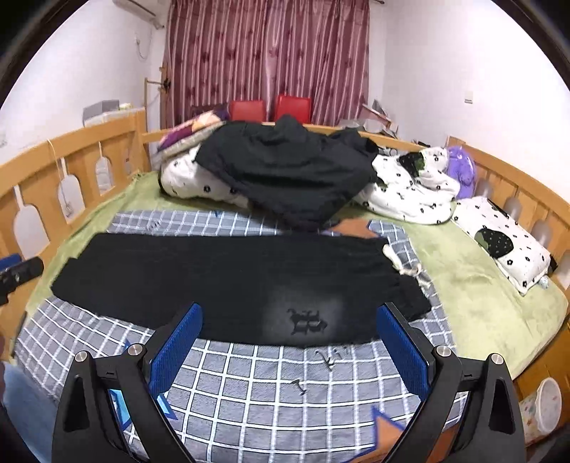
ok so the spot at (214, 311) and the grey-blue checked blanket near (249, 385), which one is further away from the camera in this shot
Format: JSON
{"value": "spot at (214, 311)"}
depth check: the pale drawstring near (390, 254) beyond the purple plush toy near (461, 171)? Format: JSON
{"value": false}
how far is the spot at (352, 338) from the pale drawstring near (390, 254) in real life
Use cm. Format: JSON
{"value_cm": 25.8}
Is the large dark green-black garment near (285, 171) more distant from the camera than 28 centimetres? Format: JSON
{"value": true}
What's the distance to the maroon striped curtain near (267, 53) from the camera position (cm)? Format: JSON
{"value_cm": 166.9}
